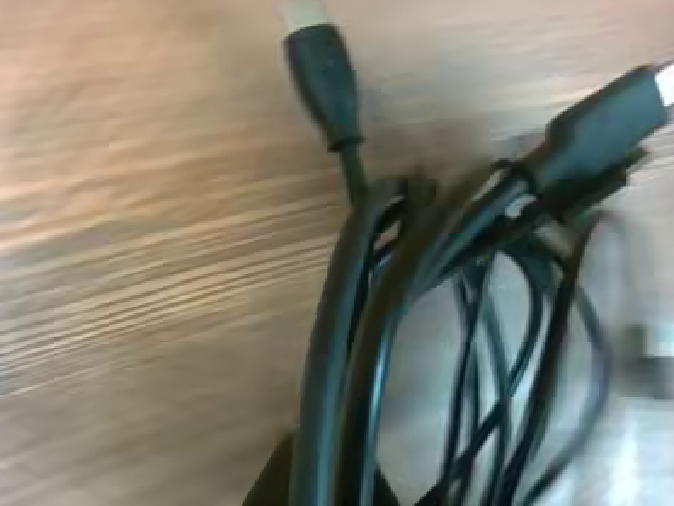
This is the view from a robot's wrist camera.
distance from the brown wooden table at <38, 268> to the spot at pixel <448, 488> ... 5 inches
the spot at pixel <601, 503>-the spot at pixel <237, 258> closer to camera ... the spot at pixel <237, 258>
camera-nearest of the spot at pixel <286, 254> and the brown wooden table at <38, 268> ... the brown wooden table at <38, 268>
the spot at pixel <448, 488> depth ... 7 inches
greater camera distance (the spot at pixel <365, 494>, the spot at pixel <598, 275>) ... the spot at pixel <598, 275>
